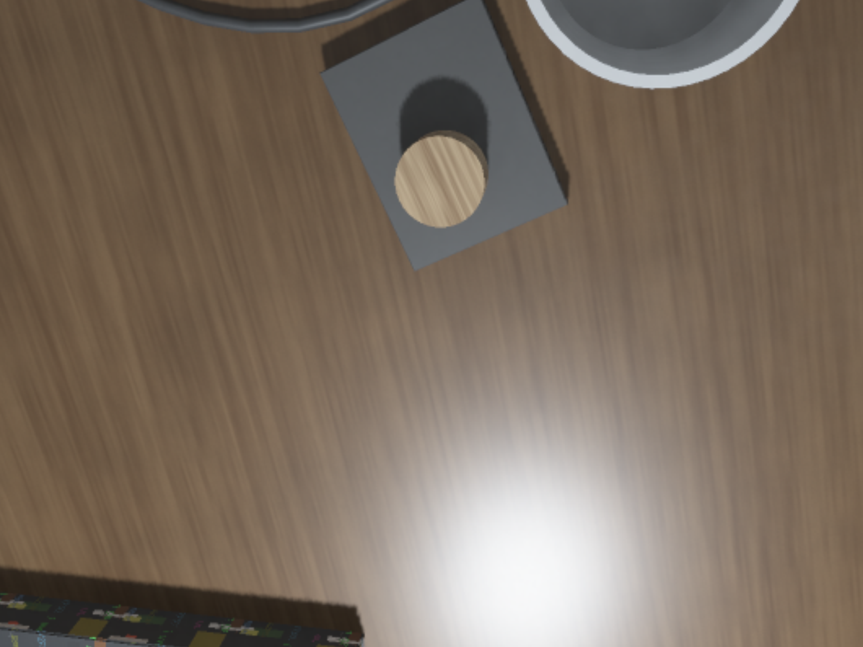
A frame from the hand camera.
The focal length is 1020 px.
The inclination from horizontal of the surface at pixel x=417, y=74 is 0°.
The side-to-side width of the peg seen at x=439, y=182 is 3.6 centimetres.
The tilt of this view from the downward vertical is 19°.
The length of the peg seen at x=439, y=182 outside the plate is 2.0 centimetres.
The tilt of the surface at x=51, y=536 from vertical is 90°.
